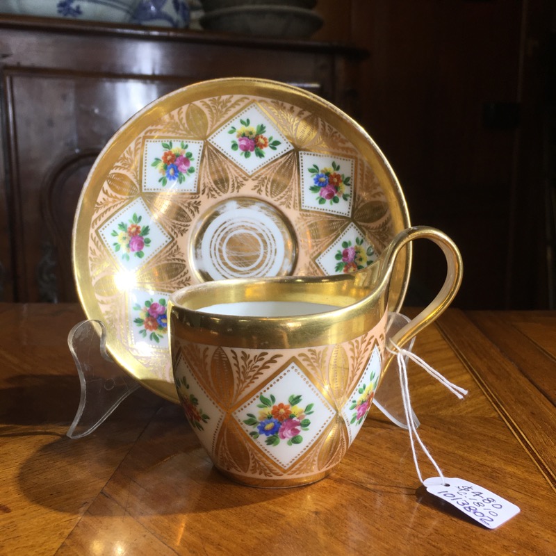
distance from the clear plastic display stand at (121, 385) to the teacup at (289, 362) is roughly 4.5 in
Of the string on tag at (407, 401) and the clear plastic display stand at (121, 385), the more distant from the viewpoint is the clear plastic display stand.
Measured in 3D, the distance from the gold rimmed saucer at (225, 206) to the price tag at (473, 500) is 7.1 in.
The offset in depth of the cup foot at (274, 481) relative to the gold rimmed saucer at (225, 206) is -4.2 in.
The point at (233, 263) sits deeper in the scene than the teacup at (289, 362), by 4.6 in.
